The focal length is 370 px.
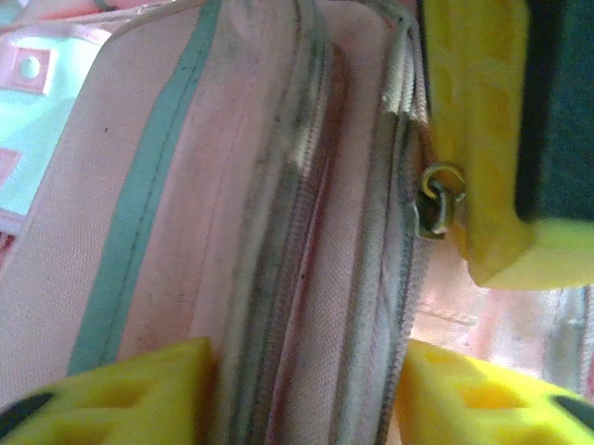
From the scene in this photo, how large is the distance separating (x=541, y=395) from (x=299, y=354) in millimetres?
46

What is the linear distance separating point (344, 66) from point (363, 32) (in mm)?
11

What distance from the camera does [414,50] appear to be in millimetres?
93

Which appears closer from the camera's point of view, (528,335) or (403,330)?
(403,330)

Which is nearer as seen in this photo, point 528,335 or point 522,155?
point 522,155

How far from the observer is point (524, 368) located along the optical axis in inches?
4.38

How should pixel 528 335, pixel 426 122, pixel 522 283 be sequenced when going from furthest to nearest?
pixel 528 335, pixel 426 122, pixel 522 283

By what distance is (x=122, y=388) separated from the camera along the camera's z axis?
7.1 cm

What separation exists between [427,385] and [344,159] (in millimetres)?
53

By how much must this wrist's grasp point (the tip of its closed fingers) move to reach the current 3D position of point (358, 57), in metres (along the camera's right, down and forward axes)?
(0.016, -0.080, 0.006)

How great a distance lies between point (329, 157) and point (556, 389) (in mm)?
67

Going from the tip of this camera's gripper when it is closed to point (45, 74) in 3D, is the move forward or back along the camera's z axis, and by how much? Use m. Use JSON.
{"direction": "forward", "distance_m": 0.099}

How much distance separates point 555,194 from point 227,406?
71 mm

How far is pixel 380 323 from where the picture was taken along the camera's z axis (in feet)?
0.258

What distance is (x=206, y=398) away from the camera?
0.086 meters

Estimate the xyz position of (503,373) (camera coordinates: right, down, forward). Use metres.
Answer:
(0.041, 0.030, 0.072)

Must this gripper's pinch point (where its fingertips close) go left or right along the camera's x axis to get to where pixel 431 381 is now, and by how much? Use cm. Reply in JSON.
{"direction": "right", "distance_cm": 2.5}

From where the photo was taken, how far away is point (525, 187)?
4.6 centimetres

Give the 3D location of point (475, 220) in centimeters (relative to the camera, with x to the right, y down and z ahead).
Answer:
(3.3, -0.1, 6.8)

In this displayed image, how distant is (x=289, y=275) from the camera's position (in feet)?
0.285

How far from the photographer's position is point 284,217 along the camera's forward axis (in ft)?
0.287

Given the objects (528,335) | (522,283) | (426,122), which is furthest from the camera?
(528,335)

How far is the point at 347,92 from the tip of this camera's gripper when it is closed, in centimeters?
7.1

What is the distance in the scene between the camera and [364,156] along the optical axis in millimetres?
88

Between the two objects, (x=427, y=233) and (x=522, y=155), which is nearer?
(x=522, y=155)

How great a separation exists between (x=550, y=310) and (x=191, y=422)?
0.109 metres

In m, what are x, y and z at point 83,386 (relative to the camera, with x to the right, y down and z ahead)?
(-0.039, 0.030, 0.067)
